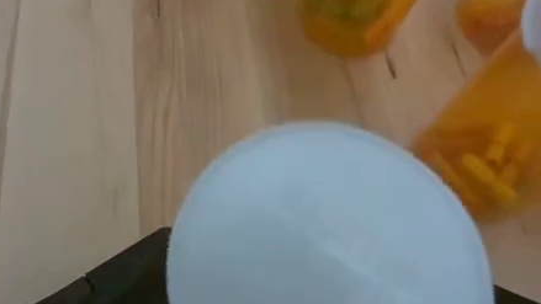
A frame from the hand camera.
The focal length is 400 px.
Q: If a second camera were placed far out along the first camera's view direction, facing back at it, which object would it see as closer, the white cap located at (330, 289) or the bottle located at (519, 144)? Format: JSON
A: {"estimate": "the bottle"}
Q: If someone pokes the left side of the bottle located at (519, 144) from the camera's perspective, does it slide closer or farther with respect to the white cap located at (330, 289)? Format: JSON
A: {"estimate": "farther"}
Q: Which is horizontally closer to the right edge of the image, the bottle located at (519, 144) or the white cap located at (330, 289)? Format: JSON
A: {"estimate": "the bottle"}
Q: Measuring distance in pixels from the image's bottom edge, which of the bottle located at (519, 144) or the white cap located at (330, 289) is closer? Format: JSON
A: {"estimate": "the white cap"}
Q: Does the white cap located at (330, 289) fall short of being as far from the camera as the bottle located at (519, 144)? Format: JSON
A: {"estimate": "yes"}
